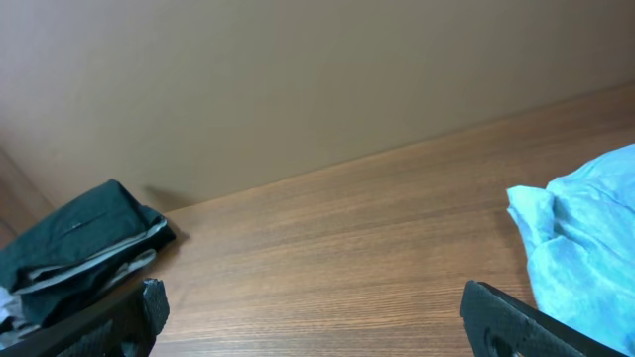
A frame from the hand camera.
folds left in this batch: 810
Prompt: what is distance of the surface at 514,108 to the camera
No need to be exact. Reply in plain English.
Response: Approximately 53 cm.

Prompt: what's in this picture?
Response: A wrist-camera view of a wooden surface with a folded dark garment on the left, a light blue cloth on the right, and dark gripper fingers at the bottom corners.

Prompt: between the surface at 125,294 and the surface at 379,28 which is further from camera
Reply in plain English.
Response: The more distant is the surface at 379,28.

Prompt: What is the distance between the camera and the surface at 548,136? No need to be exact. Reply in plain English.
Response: The depth is 45 cm.

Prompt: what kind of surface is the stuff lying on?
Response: It's a brown wood-grain surface, likely a tabletop.

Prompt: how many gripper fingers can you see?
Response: Two gripper fingers are visible.

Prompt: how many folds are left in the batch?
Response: There are 810 folds left.

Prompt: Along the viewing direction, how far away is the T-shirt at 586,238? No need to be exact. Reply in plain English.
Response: It's roughly 27 cm from the lens.

